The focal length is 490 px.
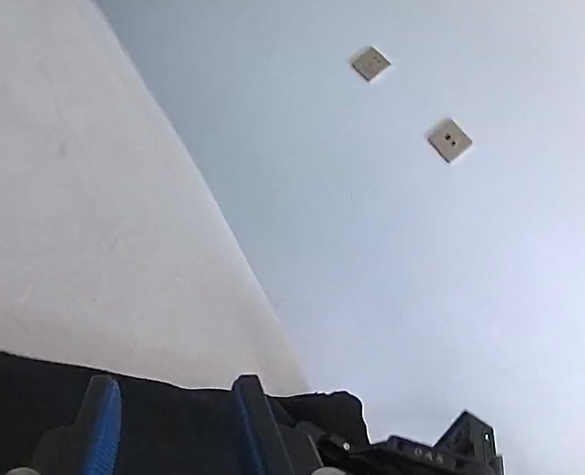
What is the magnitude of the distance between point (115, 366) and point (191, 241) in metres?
0.188

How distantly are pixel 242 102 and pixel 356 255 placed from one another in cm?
71.5

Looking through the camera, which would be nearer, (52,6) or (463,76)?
(52,6)

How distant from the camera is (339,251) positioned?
1487 mm

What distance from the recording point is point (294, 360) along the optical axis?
0.431 m

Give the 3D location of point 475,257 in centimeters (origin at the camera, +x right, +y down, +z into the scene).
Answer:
(53.9, 5.2, 135.5)

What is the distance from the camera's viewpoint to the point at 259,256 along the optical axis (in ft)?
5.167

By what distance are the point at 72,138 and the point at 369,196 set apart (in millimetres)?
1214

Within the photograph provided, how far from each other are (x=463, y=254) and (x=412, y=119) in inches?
17.75

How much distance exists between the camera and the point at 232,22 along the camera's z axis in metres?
1.882

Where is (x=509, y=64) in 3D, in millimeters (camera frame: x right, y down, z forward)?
(746, -561, 1437)

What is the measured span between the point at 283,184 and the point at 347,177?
0.713 ft

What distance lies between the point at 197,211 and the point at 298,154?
1.166 m

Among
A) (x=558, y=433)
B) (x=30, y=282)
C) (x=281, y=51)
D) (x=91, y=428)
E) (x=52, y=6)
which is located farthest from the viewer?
(x=281, y=51)

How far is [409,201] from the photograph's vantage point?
145.1cm

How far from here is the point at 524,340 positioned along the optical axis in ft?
4.157

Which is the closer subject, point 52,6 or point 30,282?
point 30,282

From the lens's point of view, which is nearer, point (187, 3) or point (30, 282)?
point (30, 282)

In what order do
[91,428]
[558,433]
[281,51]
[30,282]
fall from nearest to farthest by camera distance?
[91,428], [30,282], [558,433], [281,51]

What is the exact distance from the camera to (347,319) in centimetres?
143.2

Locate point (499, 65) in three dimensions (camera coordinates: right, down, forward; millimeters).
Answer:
(711, -558, 1448)

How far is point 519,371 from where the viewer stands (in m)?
1.253

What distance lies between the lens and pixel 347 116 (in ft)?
5.207
